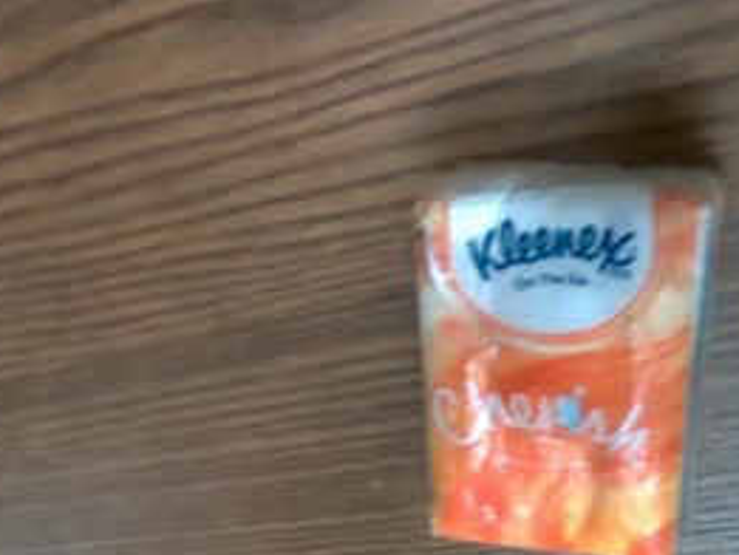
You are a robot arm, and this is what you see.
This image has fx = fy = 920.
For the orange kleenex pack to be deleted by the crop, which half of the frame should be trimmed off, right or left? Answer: Right.
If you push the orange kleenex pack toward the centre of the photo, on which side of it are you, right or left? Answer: Right.
